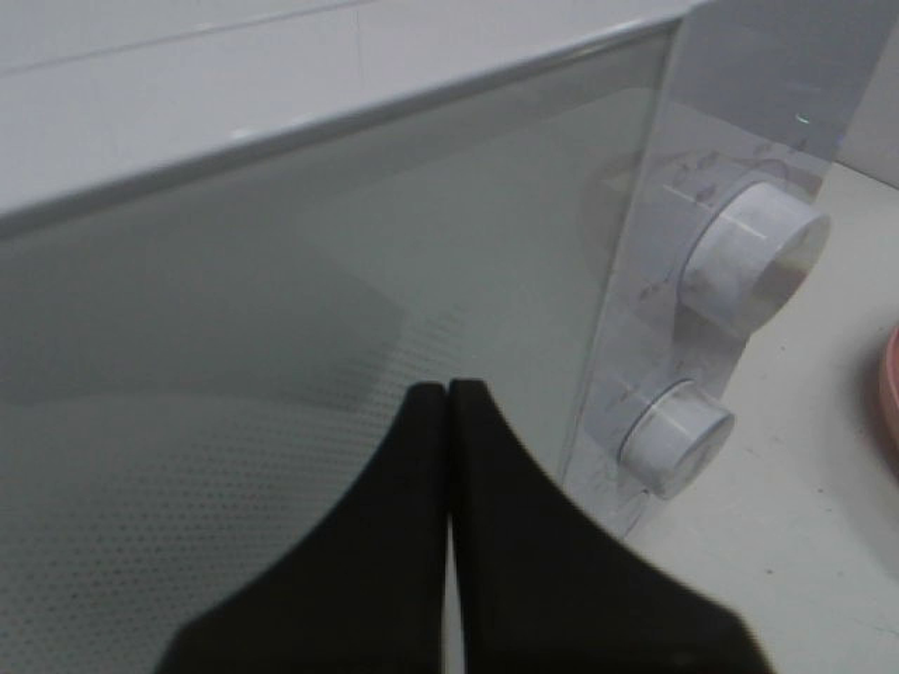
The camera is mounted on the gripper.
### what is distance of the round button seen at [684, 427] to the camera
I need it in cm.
Close to 23.1 cm.

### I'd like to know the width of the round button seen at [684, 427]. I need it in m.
Maybe 0.036 m.

